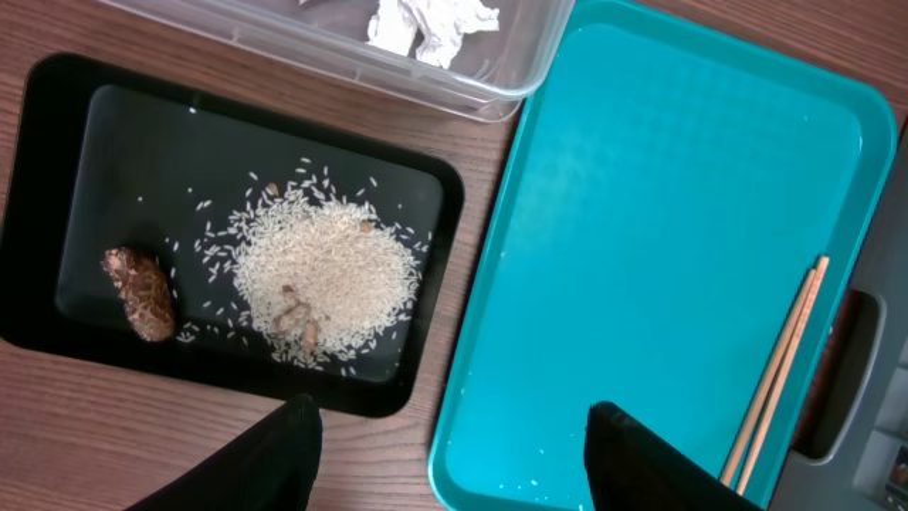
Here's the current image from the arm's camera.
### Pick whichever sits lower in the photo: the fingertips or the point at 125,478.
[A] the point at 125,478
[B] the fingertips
[A] the point at 125,478

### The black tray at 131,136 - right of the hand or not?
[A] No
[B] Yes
[A] No

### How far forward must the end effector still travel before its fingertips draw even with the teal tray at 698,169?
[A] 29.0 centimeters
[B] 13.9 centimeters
[A] 29.0 centimeters

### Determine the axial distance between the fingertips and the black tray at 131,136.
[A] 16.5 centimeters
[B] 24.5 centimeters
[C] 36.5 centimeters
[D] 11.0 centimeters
[B] 24.5 centimeters

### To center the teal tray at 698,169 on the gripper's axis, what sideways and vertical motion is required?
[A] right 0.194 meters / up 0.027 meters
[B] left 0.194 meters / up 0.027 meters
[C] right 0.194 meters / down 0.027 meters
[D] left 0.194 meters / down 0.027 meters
[C] right 0.194 meters / down 0.027 meters

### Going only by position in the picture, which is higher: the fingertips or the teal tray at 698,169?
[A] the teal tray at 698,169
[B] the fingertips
[A] the teal tray at 698,169

